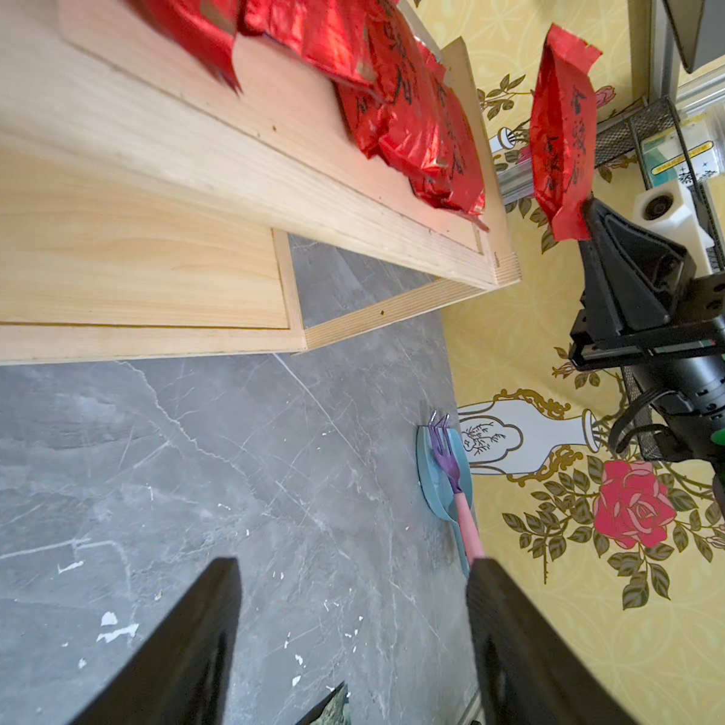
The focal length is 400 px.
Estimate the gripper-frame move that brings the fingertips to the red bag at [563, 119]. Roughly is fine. 0.11 m right, 0.09 m up and 0.18 m forward
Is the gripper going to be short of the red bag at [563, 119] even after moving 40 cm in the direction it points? No
